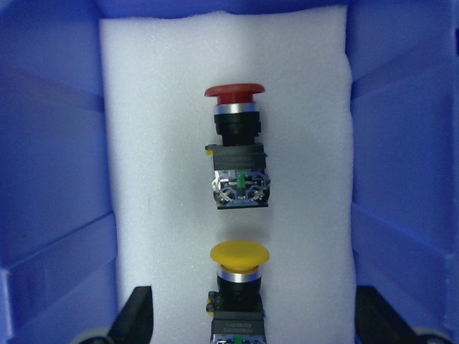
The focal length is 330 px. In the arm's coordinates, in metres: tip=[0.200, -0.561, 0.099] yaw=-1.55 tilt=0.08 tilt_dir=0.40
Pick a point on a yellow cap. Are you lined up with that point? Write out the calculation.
Yellow cap: pixel (239, 256)
Spot straight below the gripper: (254, 261)
Gap right in the picture ~ -0.009 m
Gap up in the picture ~ 0.003 m
Picture right, in the arm's axes = (cos(yaw), sin(yaw)) = (cos(-1.55), sin(-1.55)) = (0.021, -1.000)
Picture up, in the arm's axes = (-sin(yaw), cos(yaw)) = (1.000, 0.021)
Move = gap right * picture right + gap up * picture up = -0.009 * (0.021, -1.000) + 0.003 * (1.000, 0.021) = (0.003, 0.009) m
Target = tip + move = (0.200, -0.561) + (0.003, 0.009) = (0.203, -0.552) m
Length of the move = sqrt(0.003**2 + 0.009**2) = 0.009 m
Lined up (within 0.02 m)? 0.009 < 0.02, so yes
